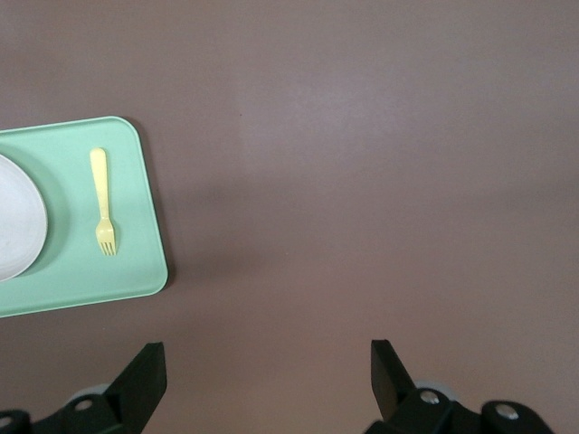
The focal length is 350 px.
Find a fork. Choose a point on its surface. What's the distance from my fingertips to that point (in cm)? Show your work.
Where the fingertips would meet: pixel (268, 345), depth: about 16.4 cm
Fork: pixel (105, 232), depth: about 51.2 cm
Ahead = object depth - fingertip depth = 51.2 - 16.4 = 34.8 cm
Right of the fingertips: about -26.3 cm
Down from the fingertips: about -3.9 cm
Total distance = sqrt(ahead^2 + right^2 + down^2) = sqrt(34.8^2 + (-26.3)^2 + (-3.9)^2) = 43.8 cm
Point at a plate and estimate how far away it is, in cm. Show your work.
Pixel: (23, 212)
Edges: (23, 171), (23, 271)
Size in the image = 271 - 171 = 100 px
Physical size: about 14.6 cm
Distance from the camera = focal length * physical size / size in the image = 350 * 14.6 / 100 = 51.1 cm
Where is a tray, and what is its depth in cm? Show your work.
Pixel: (71, 273)
Edges: (60, 123), (85, 304)
Size in the image = sqrt((85 - 60)^2 + (304 - 123)^2) = 183 px
Physical size: about 27.0 cm
Distance from the camera = focal length * physical size / size in the image = 350 * 27.0 / 183 = 51.6 cm
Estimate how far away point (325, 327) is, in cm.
56.9
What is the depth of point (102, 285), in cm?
53.1
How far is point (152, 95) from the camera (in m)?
0.486
